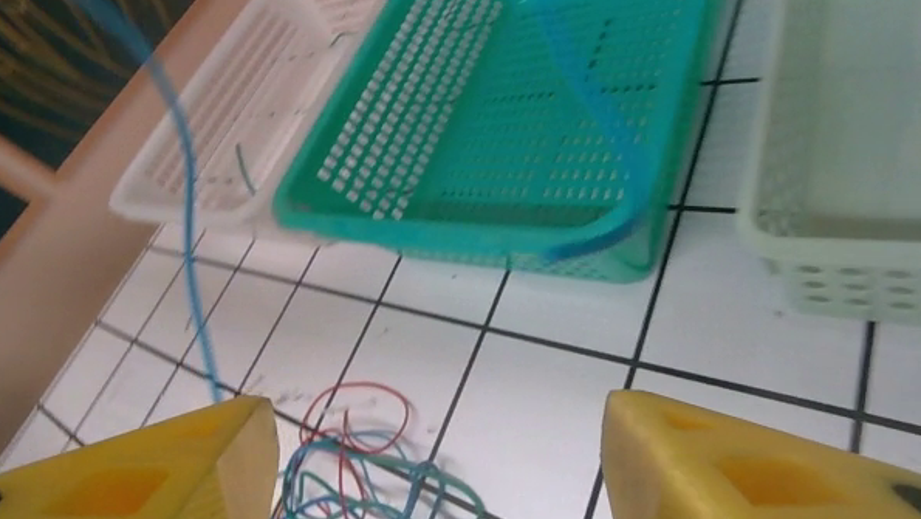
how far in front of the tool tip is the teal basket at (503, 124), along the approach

Estimated 0.399 metres.

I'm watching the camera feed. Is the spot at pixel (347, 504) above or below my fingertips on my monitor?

The spot at pixel (347, 504) appears below the fingertips in the picture.

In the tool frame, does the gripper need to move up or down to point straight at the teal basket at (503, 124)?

Shift down.

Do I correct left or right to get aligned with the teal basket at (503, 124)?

Pretty sure it's right.

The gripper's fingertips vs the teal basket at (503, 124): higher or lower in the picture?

The gripper's fingertips are lower in the picture.

